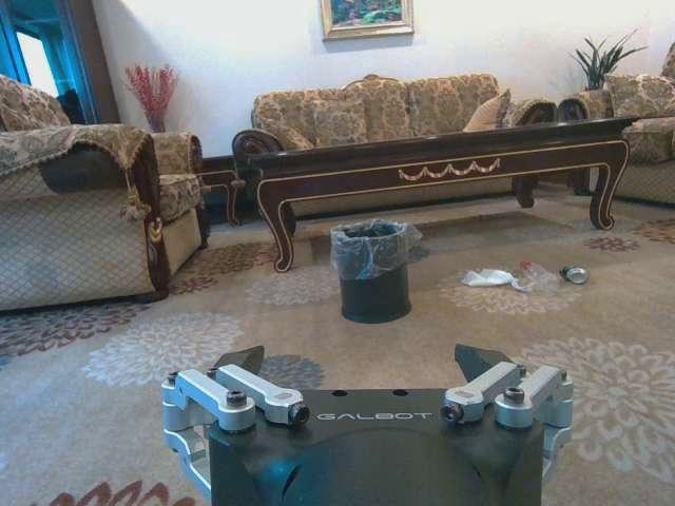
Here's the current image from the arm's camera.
The distance between the camera and the surface at <17, 375> comes out to 1.16 m.
The distance between the camera and the surface at <597, 237> comes out to 1.86 m.
The distance between the camera and the surface at <289, 300> comes out to 1.51 m.
